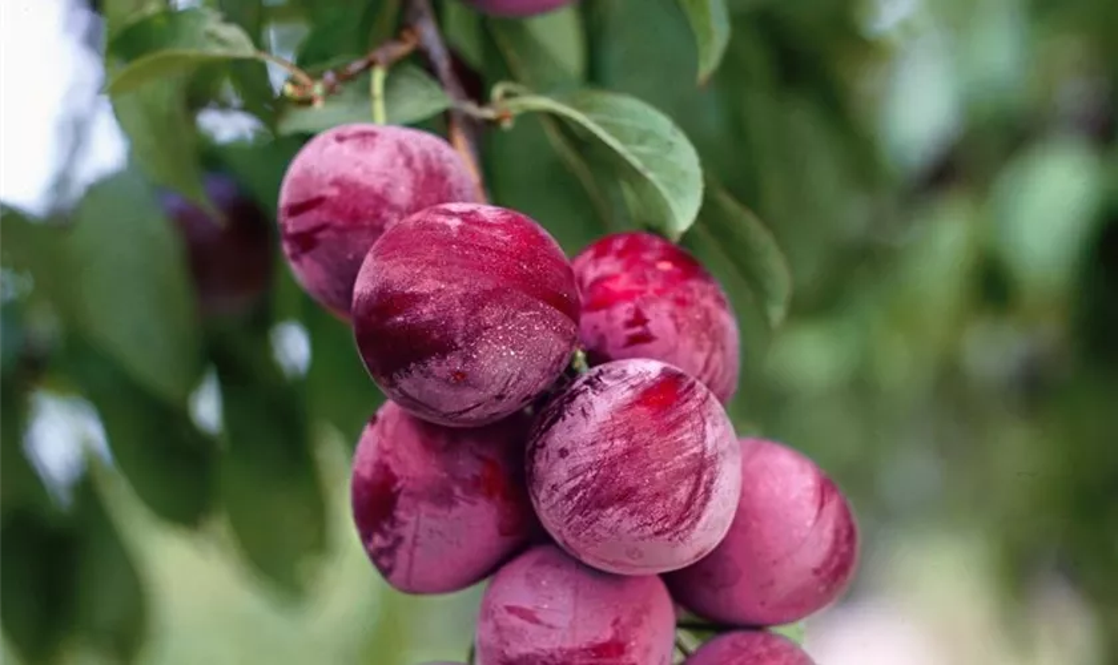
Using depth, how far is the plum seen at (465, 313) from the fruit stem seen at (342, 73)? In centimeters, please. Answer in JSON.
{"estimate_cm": 9}
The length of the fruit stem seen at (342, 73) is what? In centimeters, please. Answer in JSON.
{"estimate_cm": 3}
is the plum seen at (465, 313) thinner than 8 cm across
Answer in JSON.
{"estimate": true}
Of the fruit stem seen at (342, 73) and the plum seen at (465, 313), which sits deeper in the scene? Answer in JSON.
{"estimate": "fruit stem"}
